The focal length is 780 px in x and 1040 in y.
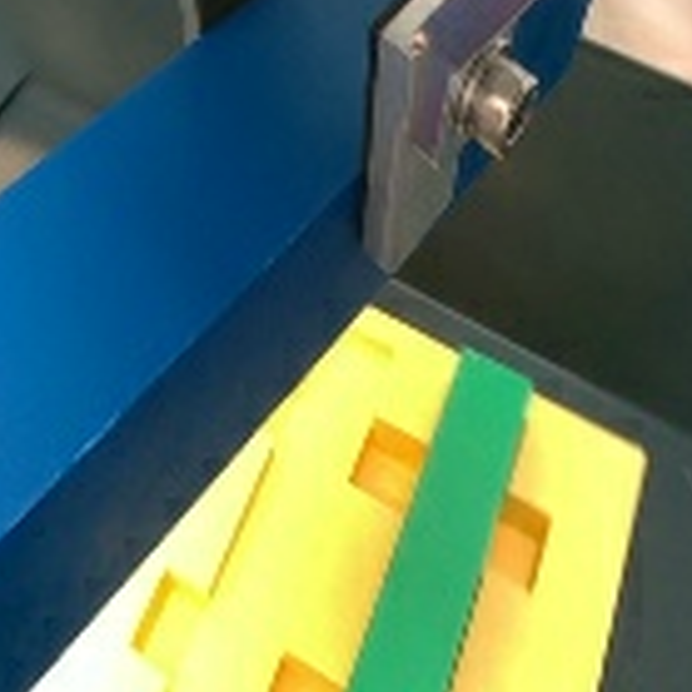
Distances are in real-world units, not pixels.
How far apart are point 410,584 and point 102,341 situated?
0.818ft

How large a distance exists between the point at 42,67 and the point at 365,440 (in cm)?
33.1

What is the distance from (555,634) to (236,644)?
0.476 ft

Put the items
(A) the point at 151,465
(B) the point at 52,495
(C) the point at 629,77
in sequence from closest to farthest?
(B) the point at 52,495, (A) the point at 151,465, (C) the point at 629,77

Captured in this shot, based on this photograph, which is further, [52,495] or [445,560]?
[445,560]

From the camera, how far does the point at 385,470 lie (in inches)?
16.65

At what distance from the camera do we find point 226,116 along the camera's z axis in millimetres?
142

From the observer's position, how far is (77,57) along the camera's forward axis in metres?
0.532

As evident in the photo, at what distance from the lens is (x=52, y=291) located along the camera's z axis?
11.9 centimetres

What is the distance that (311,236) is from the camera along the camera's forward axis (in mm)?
135

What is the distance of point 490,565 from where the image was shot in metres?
0.404

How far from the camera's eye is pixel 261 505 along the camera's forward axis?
1.274 ft

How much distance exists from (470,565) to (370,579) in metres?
0.049

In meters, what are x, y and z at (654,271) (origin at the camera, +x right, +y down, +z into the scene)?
(0.165, -0.031, 0.435)

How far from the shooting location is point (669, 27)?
17.63 inches

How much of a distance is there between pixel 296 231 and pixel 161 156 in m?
0.027

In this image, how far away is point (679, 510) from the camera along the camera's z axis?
0.459 m

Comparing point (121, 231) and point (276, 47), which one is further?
point (276, 47)

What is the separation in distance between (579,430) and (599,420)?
0.238 feet

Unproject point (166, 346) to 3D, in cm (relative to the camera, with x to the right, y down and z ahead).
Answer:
(-2.8, 0.0, 11.8)

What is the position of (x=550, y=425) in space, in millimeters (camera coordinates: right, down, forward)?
(104, 30, 413)

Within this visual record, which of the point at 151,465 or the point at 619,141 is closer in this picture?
the point at 151,465

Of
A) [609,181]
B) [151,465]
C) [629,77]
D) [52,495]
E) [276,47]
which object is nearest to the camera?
[52,495]
